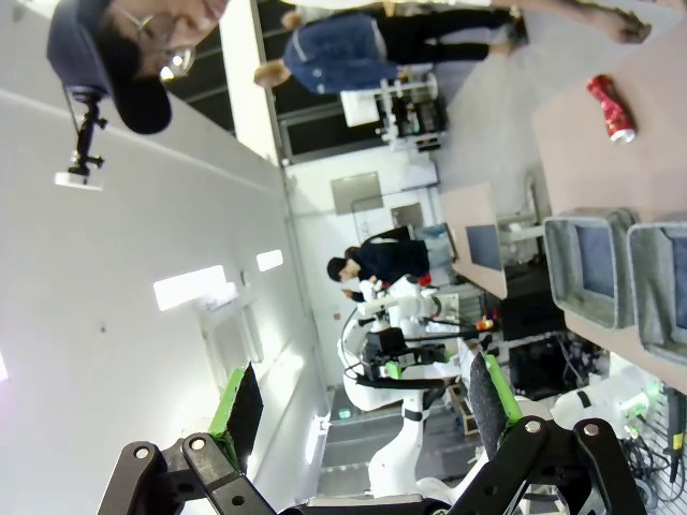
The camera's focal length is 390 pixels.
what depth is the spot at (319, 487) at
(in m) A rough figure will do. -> 4.14 m
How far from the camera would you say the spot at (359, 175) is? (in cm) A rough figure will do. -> 642 cm
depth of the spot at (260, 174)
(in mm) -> 5170 mm
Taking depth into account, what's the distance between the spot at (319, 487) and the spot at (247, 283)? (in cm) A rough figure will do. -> 254 cm
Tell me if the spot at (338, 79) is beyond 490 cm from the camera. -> no
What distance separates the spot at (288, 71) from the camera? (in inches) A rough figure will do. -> 97 in
